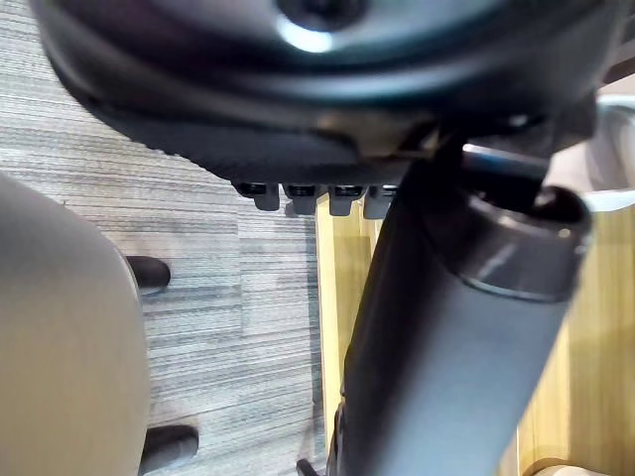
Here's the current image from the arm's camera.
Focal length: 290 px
The z-distance from the camera to the spot at pixel 246,362 is 568 mm.
Of the spot at pixel 339,446 and the spot at pixel 602,263, the one sitting further away is the spot at pixel 602,263.
Between the spot at pixel 45,228 and the spot at pixel 195,350, the one more in the foreground is the spot at pixel 45,228.
The distance from the camera to the spot at pixel 574,260 is 36 mm.
The estimated depth of the spot at pixel 53,417 from the camera is 133 mm.
As the crow flies, the spot at pixel 574,260 to the spot at pixel 45,228 is 233 mm.
